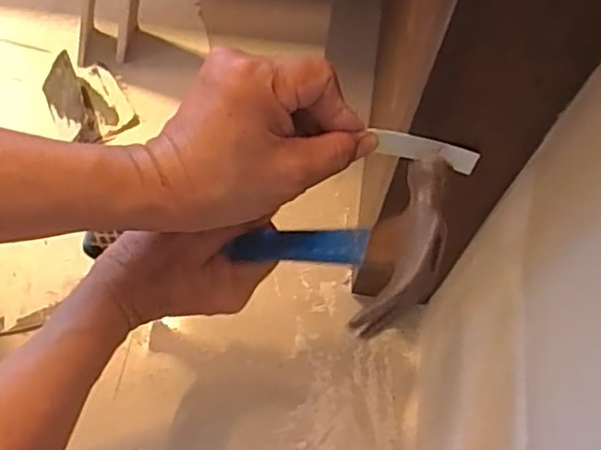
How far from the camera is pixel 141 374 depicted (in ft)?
1.882

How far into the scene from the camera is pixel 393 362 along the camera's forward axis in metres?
0.583

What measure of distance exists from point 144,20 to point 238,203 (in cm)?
49.9

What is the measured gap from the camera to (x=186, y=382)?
1.888 ft

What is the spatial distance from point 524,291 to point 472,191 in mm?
78

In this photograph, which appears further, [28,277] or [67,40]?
[67,40]

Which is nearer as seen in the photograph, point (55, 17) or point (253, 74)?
point (253, 74)

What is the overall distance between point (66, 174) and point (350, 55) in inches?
25.67

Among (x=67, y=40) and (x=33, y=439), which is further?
(x=67, y=40)

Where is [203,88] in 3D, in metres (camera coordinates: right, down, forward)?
(-0.050, -0.070, 0.323)

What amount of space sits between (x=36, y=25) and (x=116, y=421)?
476 mm

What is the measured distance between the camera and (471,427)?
1.334 feet

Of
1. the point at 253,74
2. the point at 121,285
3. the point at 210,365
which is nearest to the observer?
the point at 253,74

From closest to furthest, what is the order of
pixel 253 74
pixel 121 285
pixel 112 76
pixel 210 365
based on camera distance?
pixel 253 74, pixel 121 285, pixel 210 365, pixel 112 76

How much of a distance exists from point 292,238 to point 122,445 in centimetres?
29.0

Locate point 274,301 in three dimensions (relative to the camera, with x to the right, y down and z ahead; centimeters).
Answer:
(-2.5, 7.4, 60.5)

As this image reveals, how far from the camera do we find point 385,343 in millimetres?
589

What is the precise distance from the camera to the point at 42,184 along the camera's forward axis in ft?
0.955

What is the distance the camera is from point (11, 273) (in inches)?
24.09

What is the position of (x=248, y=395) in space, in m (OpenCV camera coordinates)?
(-0.047, 0.155, 0.572)

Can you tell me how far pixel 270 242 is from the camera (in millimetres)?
390

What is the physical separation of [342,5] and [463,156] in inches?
22.17

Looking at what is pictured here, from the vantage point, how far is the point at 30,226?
0.303 metres
